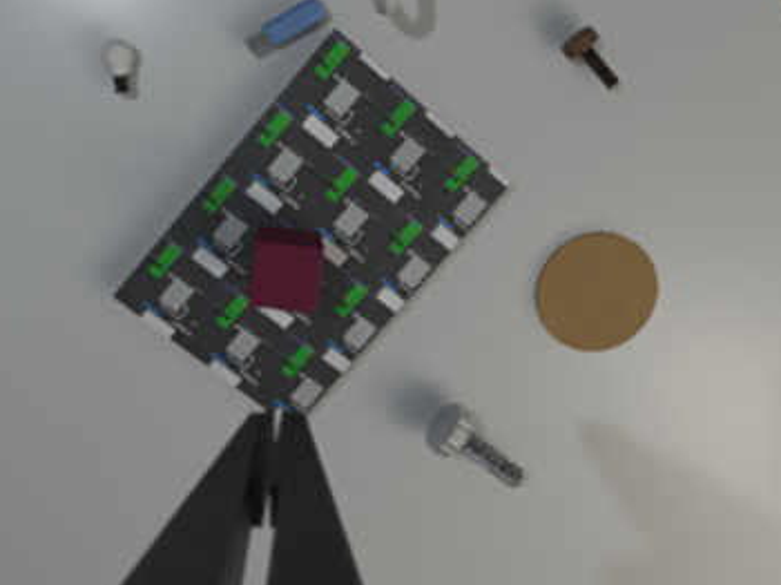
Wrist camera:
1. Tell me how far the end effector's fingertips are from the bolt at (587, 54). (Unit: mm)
382 mm
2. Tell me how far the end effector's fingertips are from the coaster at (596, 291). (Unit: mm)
406 mm
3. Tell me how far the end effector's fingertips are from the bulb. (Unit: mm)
337 mm
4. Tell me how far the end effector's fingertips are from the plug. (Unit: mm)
331 mm
